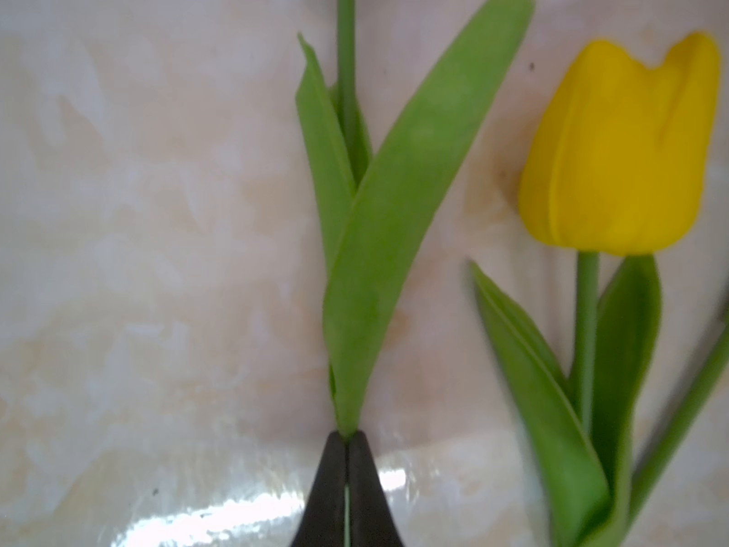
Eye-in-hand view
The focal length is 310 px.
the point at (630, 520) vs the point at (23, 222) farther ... The point at (630, 520).
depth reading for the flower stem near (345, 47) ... 8.1 centimeters.
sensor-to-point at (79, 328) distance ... 8.4 centimeters.
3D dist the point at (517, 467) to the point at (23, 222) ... 16.5 centimeters.
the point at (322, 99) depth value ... 7.9 centimeters.
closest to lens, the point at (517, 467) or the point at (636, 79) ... The point at (636, 79).
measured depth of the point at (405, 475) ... 10.0 centimeters.
